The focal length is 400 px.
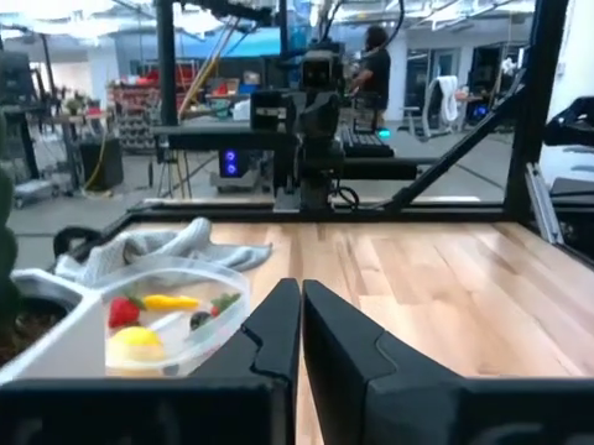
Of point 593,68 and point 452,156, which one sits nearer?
point 452,156

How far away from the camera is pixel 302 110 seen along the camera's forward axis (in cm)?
57.1

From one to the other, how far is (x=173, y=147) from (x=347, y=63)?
0.76 meters

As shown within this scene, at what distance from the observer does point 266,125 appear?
2.074 feet

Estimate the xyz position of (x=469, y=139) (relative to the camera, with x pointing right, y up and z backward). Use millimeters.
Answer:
(330, 161, -799)

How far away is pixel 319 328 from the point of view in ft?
0.26

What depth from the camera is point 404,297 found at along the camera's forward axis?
0.54 metres

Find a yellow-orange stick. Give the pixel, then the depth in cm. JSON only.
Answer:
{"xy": [170, 300], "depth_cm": 47.9}

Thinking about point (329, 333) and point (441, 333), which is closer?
point (329, 333)

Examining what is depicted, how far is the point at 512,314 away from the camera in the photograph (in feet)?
1.63

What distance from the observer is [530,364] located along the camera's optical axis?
40.7cm

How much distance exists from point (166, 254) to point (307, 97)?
296 millimetres

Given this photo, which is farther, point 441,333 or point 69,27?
point 69,27

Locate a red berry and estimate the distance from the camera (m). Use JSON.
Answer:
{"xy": [121, 310], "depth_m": 0.447}

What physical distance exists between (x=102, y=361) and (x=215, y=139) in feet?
3.38

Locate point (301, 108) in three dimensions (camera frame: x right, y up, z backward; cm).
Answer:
(0.5, 16.2, -57.3)

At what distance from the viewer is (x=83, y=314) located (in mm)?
212

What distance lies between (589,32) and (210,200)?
405.0 cm

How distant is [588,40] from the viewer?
358.7 cm
